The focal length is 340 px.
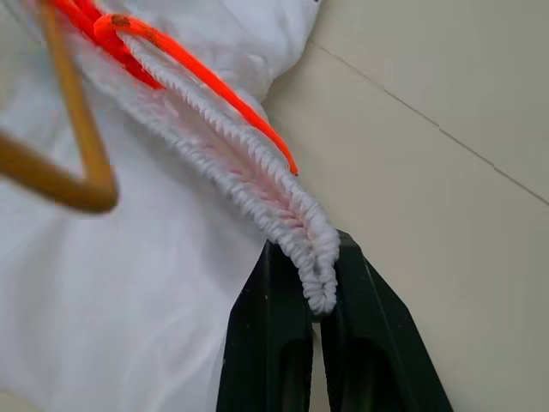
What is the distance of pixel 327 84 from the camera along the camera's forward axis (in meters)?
0.25

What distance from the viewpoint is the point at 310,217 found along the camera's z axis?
7.0cm

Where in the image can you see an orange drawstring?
(184, 60)

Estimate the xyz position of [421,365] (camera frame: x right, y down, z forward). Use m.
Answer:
(0.025, 0.027, 0.057)

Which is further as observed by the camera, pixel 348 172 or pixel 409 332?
pixel 348 172

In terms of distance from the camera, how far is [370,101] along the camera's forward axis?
0.25 meters

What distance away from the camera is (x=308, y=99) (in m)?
0.24

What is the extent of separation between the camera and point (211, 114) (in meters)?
0.08

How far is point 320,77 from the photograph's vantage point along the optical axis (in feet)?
0.82

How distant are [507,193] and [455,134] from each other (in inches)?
2.08

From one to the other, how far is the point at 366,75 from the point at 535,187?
0.452ft

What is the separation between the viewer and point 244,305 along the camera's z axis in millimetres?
62

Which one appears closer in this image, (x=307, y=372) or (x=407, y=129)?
(x=307, y=372)

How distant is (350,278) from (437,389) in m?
0.02

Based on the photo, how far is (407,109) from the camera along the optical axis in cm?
24.5

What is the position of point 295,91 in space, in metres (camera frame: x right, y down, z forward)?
(0.017, -0.081, 0.240)

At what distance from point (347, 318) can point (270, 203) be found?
27 mm
